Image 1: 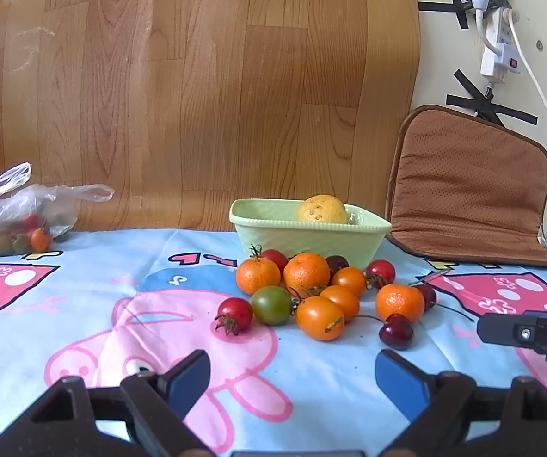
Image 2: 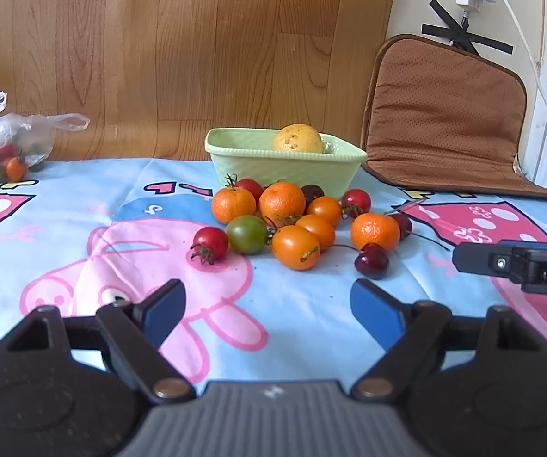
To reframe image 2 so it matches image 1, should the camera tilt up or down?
up
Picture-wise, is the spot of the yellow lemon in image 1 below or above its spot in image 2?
below
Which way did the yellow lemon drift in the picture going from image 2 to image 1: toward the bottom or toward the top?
toward the bottom
